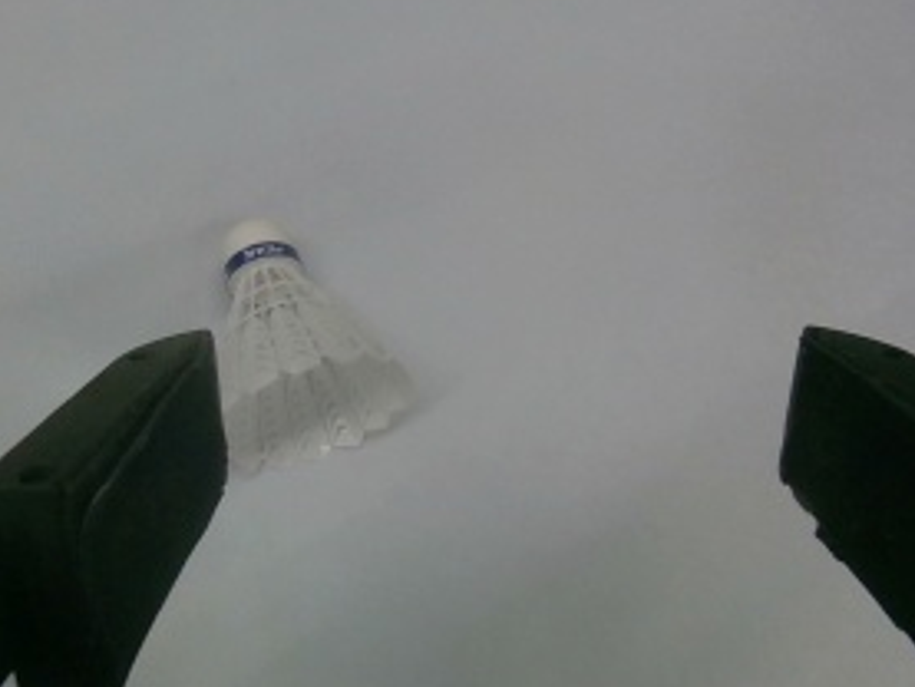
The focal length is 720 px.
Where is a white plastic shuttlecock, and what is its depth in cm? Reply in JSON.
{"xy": [289, 414], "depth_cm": 24.2}
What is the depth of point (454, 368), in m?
0.261
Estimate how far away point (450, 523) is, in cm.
24.3
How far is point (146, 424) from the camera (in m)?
0.074
